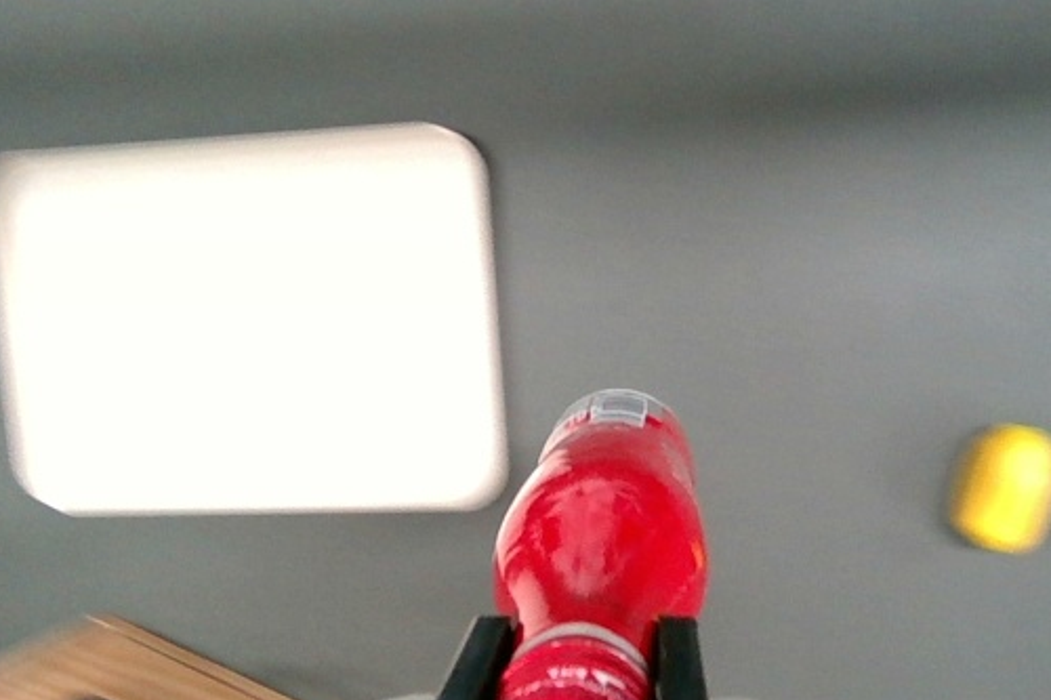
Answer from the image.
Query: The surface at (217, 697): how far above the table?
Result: 34mm
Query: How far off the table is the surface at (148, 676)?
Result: 41mm
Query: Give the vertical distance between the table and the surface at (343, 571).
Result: 0mm
